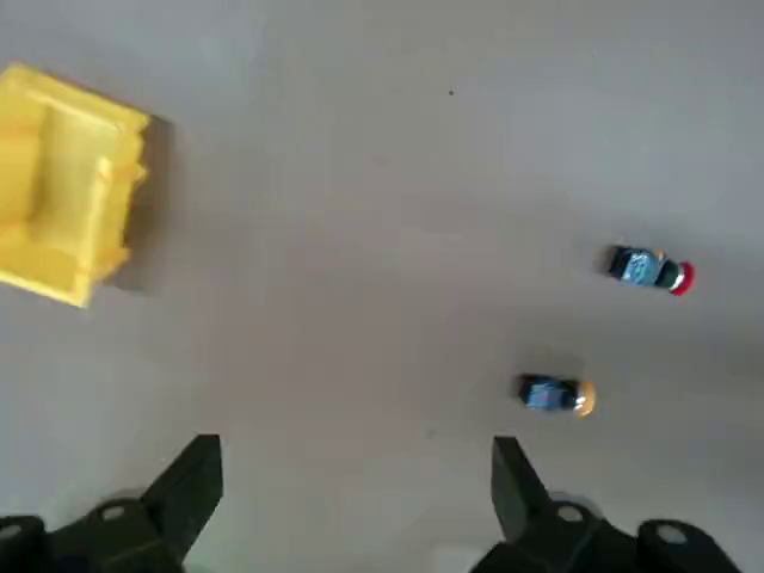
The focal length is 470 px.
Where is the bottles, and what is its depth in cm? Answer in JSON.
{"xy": [556, 393], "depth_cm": 54.0}
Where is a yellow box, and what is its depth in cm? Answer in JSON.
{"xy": [66, 197], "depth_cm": 45.5}
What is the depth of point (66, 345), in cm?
51.6
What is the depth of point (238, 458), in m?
0.576
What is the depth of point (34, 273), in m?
0.418
